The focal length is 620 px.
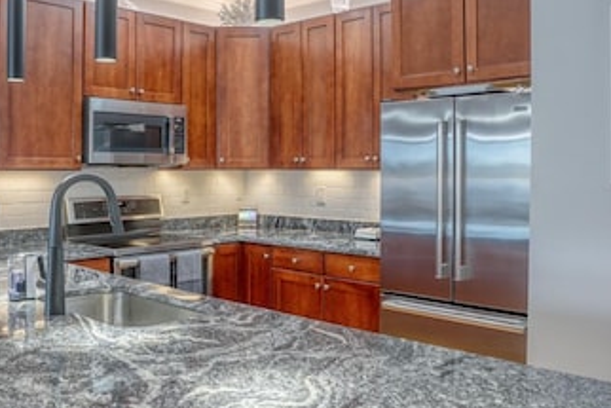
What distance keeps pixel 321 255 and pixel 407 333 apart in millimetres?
838

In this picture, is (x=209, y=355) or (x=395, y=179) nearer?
(x=209, y=355)

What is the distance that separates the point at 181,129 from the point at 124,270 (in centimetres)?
110

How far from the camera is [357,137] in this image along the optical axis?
13.1ft

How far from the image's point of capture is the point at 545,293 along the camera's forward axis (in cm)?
266

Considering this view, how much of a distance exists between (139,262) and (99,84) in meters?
1.17

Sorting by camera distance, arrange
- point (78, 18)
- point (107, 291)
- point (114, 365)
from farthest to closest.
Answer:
point (78, 18), point (107, 291), point (114, 365)

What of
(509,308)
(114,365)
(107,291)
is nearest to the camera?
(114,365)

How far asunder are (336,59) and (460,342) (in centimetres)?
201

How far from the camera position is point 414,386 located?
136cm

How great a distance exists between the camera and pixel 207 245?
13.4ft

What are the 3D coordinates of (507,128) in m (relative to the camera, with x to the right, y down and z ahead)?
(0.92, -0.35, 2.83)

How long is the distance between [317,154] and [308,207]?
23.8 inches

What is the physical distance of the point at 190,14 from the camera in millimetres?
4756

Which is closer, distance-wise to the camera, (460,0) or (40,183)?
(460,0)

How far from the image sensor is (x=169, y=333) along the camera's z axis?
5.75 feet

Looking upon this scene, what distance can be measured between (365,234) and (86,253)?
5.69 feet

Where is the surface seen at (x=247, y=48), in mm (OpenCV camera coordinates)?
(-432, -1152, 4477)

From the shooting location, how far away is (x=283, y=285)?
4.10 metres

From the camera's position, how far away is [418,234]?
318 centimetres

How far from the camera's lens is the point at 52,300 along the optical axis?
1.90 m

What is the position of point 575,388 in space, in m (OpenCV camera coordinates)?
(0.59, 0.40, 1.40)

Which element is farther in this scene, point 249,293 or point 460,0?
point 249,293
